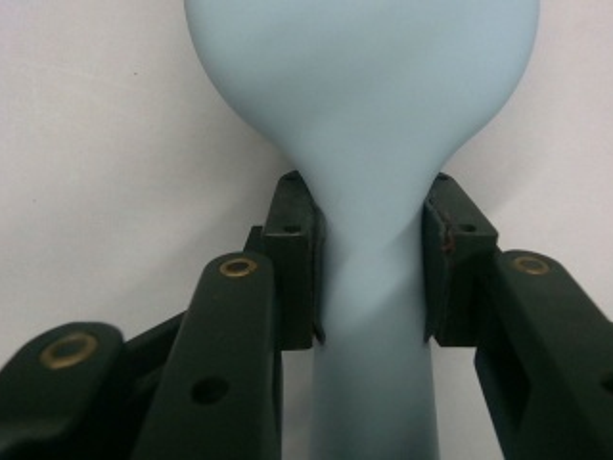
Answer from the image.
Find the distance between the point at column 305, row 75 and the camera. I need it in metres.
0.076 m

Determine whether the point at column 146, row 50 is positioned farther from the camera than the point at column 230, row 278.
yep

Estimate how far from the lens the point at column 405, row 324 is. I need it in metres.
0.088 m

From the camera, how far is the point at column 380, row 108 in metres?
0.078 m

